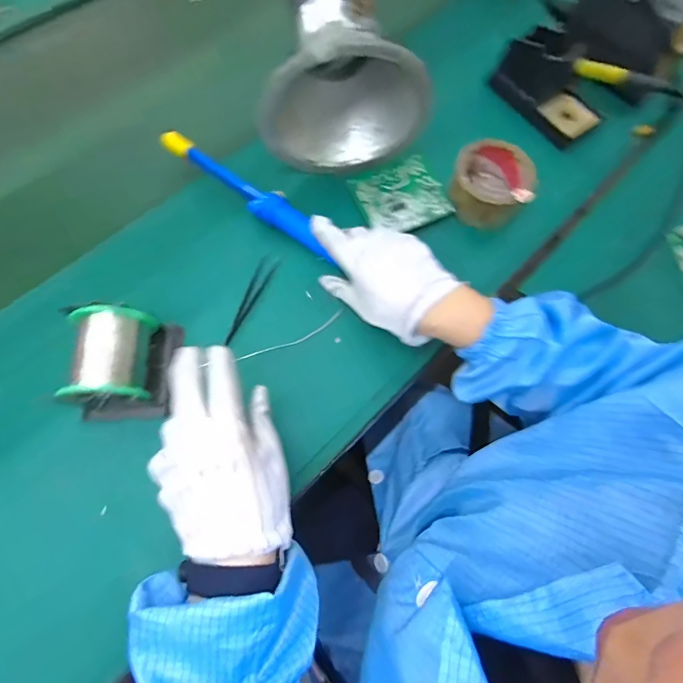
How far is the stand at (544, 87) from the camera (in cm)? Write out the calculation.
Endpoints: (512, 40), (580, 139)
Physical size ≈ 15.7 cm
Size in pixels = √((580 − 512)² + (139 − 40)²) = 120 px
Focal length ≈ 400 px
Distance = focal length × physical size ÷ size in pixels = 400 × 15.7 ÷ 120 = 52.3 cm
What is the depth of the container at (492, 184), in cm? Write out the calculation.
Endpoints: (492, 139), (492, 228)
Physical size ≈ 10.5 cm
Size in pixels = 228 − 139 = 89 px
Distance = focal length × physical size ÷ size in pixels = 400 × 10.5 ÷ 89 = 47.2 cm
